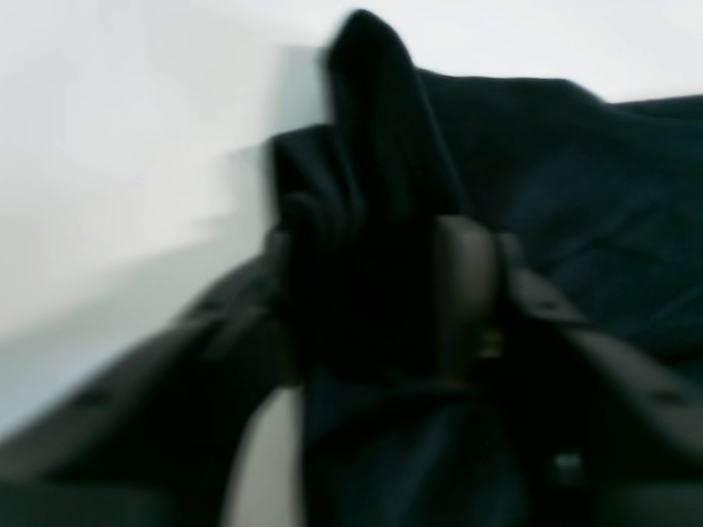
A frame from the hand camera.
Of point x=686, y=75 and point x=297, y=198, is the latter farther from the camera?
no
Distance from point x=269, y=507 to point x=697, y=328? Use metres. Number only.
0.161
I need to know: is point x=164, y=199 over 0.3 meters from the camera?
no
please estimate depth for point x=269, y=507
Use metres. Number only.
0.127
